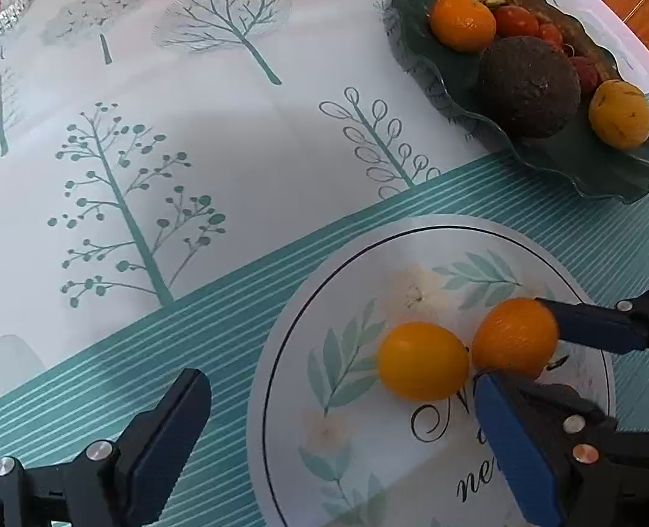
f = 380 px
How far back from the lens is the spot at (366,497)? Answer: About 135mm from the camera.
What distance separates the spot at (510,191) from the camera? Answer: Approximately 195mm.
depth from camera for the spot at (292,290) Answer: The camera is 159mm from the spot at (292,290).
Tell me if the spot at (157,83) is beyond 80mm from the camera. Answer: yes
